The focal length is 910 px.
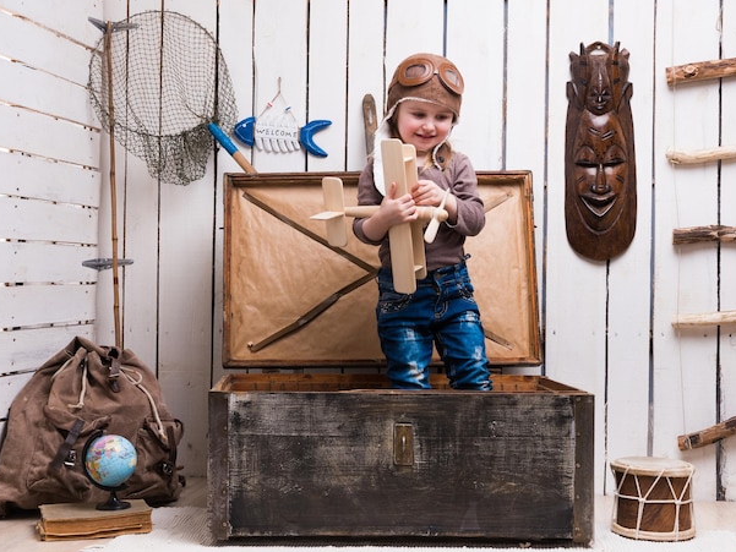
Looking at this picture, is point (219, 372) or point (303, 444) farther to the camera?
point (219, 372)

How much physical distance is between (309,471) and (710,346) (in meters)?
1.38

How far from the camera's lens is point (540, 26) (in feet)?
9.52

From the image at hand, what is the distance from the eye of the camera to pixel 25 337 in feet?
8.76

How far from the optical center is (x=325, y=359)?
2.84 m

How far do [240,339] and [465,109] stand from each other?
1023 millimetres

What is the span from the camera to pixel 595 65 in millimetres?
2830

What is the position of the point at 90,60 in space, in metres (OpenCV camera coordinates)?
(-0.91, -0.71, 2.99)

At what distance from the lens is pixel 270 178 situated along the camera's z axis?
2856 mm

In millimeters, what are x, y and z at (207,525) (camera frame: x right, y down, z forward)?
(-424, 661, 2415)

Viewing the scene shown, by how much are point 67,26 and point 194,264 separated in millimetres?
850

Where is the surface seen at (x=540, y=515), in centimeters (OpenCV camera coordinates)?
(42, 58, 220)

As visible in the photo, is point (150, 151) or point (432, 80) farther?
point (150, 151)

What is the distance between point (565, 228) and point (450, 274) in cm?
61

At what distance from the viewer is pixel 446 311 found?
2451 millimetres

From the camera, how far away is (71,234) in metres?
2.91

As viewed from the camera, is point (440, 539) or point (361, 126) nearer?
point (440, 539)

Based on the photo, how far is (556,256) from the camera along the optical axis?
9.51ft

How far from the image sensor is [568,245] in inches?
114

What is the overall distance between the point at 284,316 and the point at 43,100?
98 centimetres

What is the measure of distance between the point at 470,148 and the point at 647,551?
133 cm
